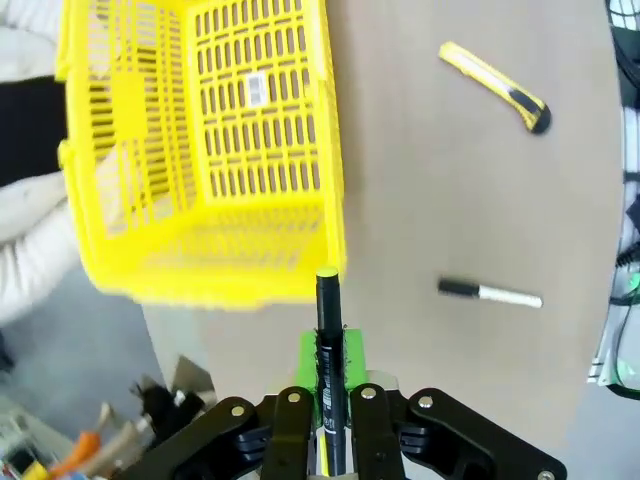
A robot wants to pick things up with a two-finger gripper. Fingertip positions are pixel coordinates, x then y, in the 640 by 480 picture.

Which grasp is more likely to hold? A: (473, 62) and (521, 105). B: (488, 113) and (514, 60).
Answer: B

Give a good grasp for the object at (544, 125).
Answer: [[487, 99], [510, 69]]

